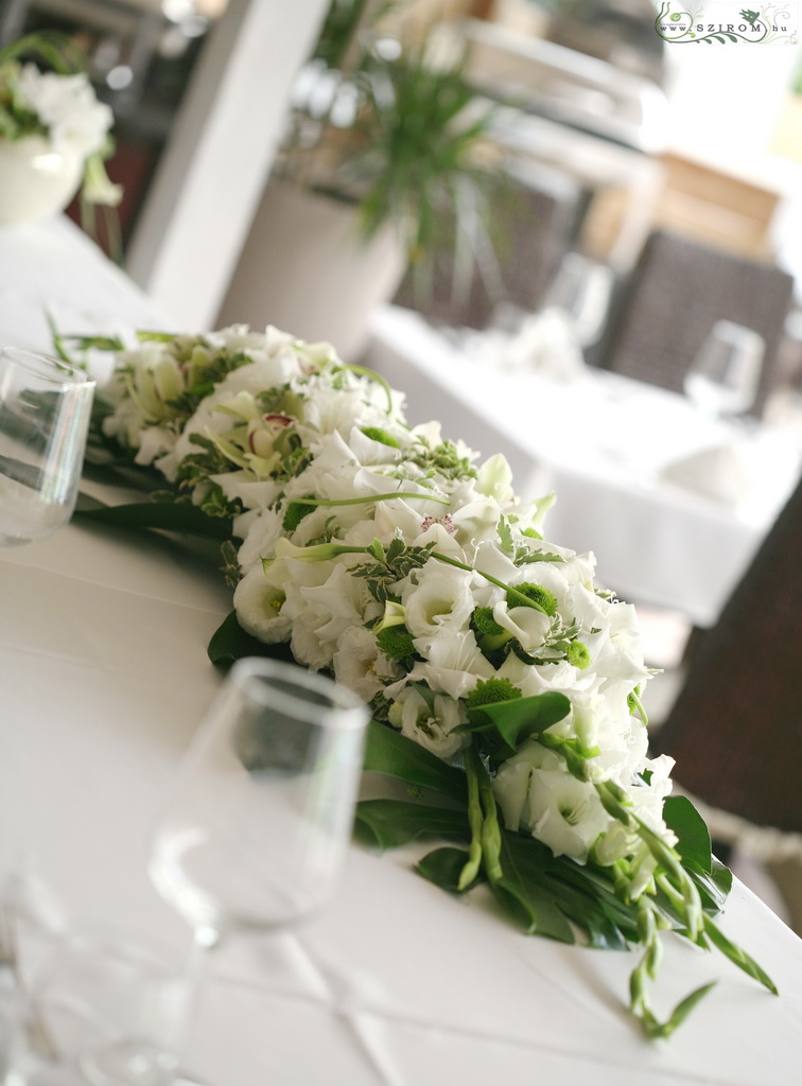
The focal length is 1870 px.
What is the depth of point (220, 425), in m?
1.884
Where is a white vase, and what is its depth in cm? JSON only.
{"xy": [312, 270], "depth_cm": 383.3}
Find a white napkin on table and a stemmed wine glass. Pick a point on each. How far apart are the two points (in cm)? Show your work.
White napkin on table: pixel (534, 347), depth ≈ 325.0 cm
Stemmed wine glass: pixel (726, 370), depth ≈ 306.9 cm
Difference across the image ≈ 30.8 cm
Depth difference = 325.0 - 306.9 = 18.1 cm
Total distance = √(difference across the image² + depth difference²) = √(30.8² + 18.1²) = 35.7 cm
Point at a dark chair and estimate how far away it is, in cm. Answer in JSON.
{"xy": [693, 311], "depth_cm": 395.7}
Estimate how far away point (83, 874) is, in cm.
154.7
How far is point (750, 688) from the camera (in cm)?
246.3
